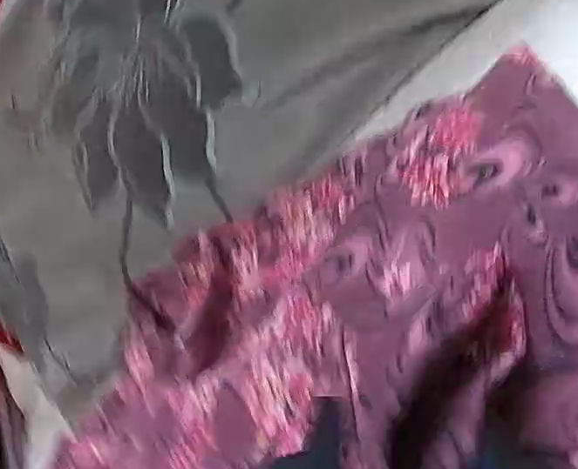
[request] What distance separates the spot at (418, 271) from the camera?
[reply] 16.1 centimetres
[request] Could you estimate how far the spot at (481, 99) is from the camera?
[reply] 17.2 centimetres
[request] I'm checking: the spot at (570, 177) further than 10 centimetres from the camera?
[reply] yes
[request] depth from camera for the spot at (8, 170)
[reply] 36.5 centimetres
[request] How much is the distance from the spot at (210, 186) to the spot at (481, 99)?
[reply] 17.3 centimetres
[request] Is it the spot at (165, 63) or the spot at (575, 441) that's closer to the camera?
[reply] the spot at (575, 441)
[request] Say whether the spot at (210, 186) is located less than 50 centimetres from the camera that shot this.
[reply] yes
